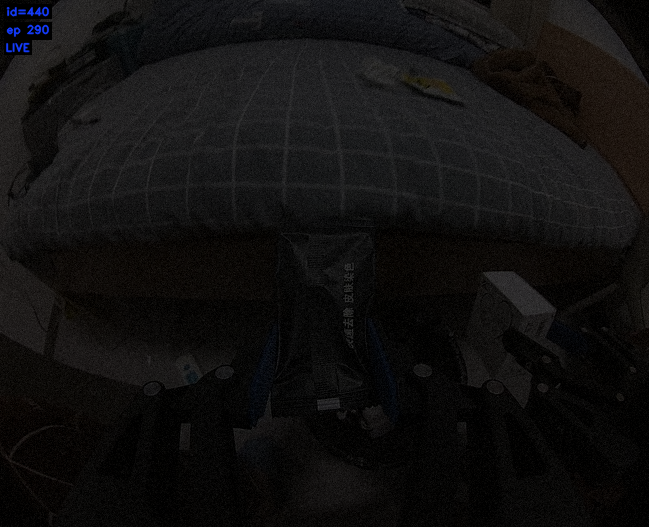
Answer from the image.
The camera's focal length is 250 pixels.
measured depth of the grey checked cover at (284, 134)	21 centimetres.
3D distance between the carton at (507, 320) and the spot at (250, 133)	27 centimetres.
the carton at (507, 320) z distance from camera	14 centimetres.
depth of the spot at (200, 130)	21 centimetres.
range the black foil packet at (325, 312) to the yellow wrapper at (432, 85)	45 centimetres.
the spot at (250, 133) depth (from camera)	21 centimetres.
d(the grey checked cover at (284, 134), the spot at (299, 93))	12 centimetres.
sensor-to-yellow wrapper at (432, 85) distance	33 centimetres.
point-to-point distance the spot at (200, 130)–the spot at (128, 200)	11 centimetres.
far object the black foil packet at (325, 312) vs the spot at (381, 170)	The spot at (381, 170).
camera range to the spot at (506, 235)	24 centimetres.
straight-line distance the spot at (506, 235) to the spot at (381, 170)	18 centimetres.
